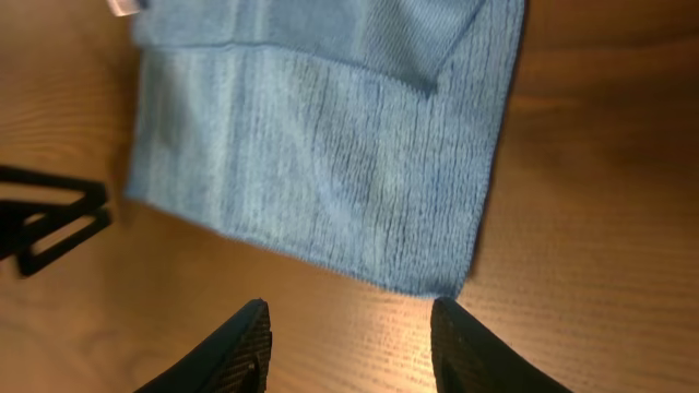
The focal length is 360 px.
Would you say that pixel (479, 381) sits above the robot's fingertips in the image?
no
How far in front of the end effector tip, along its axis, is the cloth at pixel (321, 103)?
roughly 6 inches
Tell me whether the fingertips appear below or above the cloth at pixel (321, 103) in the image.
below
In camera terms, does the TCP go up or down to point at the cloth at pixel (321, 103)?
up
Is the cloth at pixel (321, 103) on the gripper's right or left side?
left
